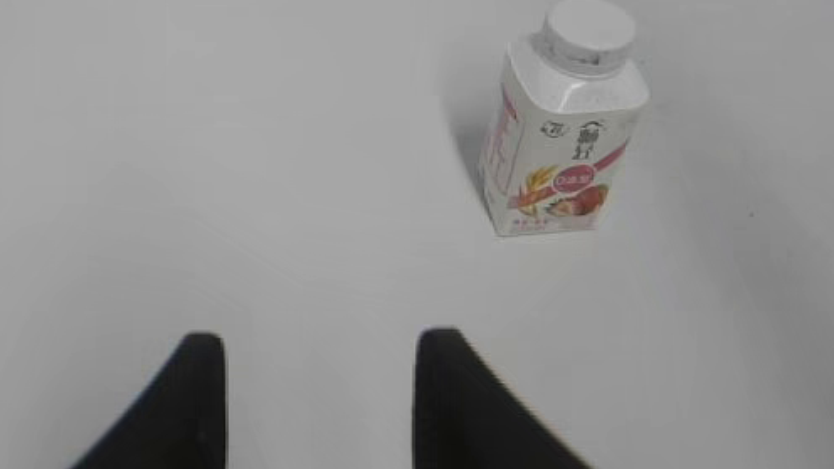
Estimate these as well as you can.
How far are the gripper fingertips from the bottle at (559, 145)? Tell me briefly.
27.4 centimeters in a straight line.
